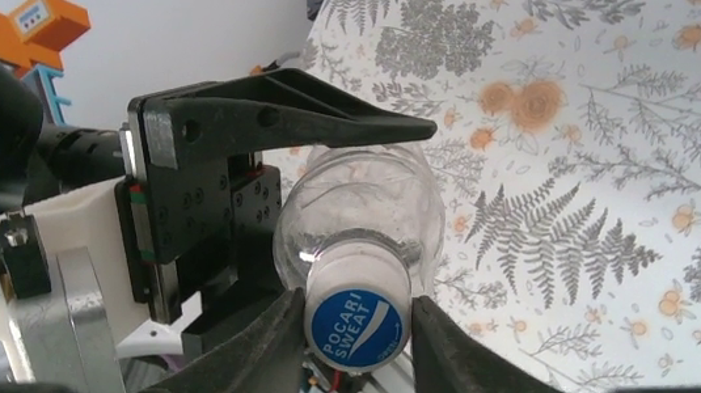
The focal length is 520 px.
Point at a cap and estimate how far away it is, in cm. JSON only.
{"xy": [358, 290], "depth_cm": 13.7}
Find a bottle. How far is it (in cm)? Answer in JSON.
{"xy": [362, 219], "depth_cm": 17.2}
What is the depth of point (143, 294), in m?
0.213
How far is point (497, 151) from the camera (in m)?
0.461
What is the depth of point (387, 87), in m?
0.572
